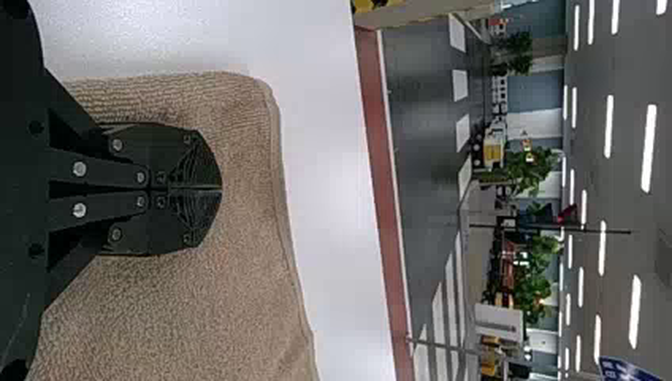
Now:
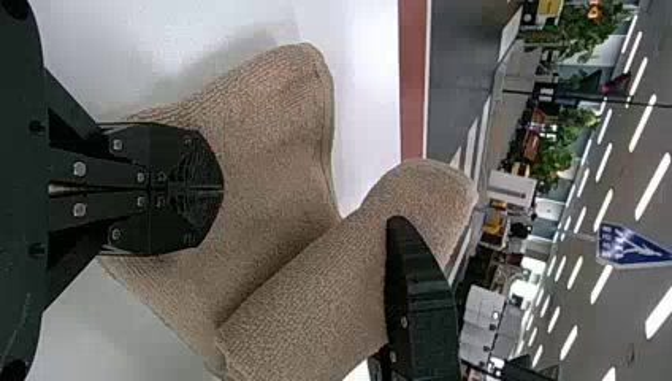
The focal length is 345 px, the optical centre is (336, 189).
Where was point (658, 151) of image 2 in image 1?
[627, 273]
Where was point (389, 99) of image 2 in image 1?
[374, 284]
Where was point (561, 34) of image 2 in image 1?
[509, 174]
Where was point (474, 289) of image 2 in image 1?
out of view
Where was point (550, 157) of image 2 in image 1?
[529, 285]
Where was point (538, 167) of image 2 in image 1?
[520, 296]
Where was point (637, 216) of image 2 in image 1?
[633, 344]
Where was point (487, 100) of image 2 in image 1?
[457, 236]
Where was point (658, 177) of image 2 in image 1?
[636, 301]
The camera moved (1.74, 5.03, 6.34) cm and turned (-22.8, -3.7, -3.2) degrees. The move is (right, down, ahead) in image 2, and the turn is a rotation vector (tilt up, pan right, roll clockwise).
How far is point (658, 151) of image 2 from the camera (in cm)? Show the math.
In image 1: (627, 273)
Lens distortion: small
Without the rotation = (627, 273) rotated by (22.8, 3.7, 3.2) degrees = (657, 152)
Disparity in x = 657 - 658 = -1 px, too small to triangulate
Depth ≈ 573.1 cm
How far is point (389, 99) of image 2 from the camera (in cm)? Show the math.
In image 1: (374, 284)
Lens distortion: small
Without the rotation = (374, 284) rotated by (22.8, 3.7, 3.2) degrees = (394, 147)
Disparity in y = 147 - 99 = 48 px
Pixels from centre = 147 - 189 = -42 px
Depth = (focal length · move down - pixels from centre · move ahead) / disparity = (345 · 5.03 - (-42) · 6.34) / 48 = (1735.35 - (-266.28)) / 48 = 2001.63 / 48 = 41.7 cm
